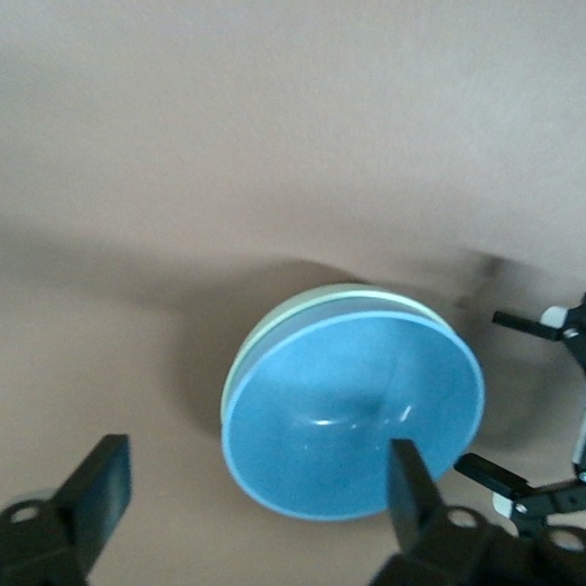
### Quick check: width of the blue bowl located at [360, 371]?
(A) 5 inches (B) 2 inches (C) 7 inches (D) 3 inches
(A)

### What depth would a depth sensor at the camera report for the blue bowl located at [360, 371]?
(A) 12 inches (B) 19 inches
(A)

